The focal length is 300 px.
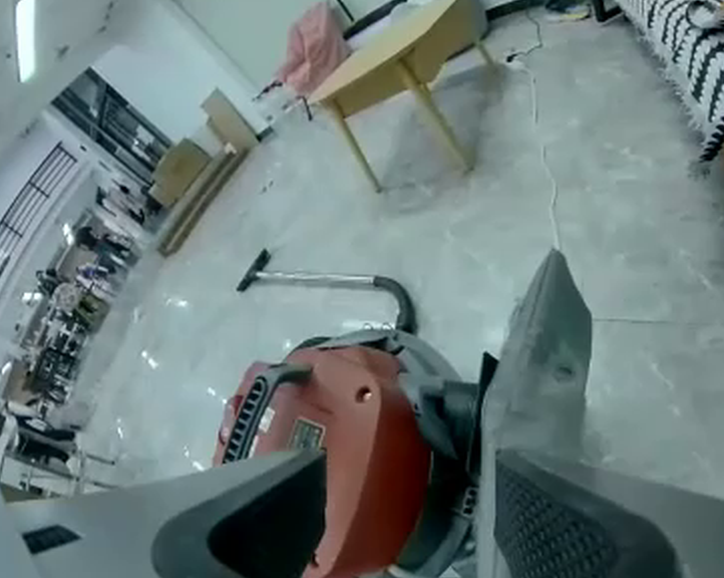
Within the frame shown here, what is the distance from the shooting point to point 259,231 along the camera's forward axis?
1.955 metres

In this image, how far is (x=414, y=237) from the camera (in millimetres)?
976

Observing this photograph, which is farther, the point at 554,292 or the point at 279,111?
the point at 279,111

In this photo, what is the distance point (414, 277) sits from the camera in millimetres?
878

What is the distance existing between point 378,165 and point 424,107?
567mm

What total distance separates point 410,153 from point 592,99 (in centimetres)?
77.7

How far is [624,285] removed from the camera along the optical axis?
488 millimetres

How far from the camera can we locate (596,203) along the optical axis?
620mm

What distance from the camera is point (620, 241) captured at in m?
0.535

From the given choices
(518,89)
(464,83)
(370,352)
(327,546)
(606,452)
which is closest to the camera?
(327,546)

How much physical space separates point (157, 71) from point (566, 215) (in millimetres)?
5615

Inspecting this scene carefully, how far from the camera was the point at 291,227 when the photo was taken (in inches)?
64.74

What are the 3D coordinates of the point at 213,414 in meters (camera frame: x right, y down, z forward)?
(-0.637, 0.518, 1.175)

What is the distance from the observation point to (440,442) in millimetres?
199

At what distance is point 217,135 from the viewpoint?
4489 mm

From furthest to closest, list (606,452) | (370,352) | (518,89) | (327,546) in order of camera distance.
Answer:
(518,89)
(606,452)
(370,352)
(327,546)

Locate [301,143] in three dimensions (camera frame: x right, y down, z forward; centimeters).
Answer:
(-56.4, -132.0, 264.0)

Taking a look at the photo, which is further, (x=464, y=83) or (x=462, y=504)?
(x=464, y=83)

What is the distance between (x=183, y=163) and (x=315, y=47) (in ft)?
10.749

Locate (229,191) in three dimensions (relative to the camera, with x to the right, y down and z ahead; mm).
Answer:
(-1607, -1174, 3512)

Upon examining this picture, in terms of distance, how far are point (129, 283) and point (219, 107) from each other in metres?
2.786

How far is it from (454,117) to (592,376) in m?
1.264

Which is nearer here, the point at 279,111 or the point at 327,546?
the point at 327,546
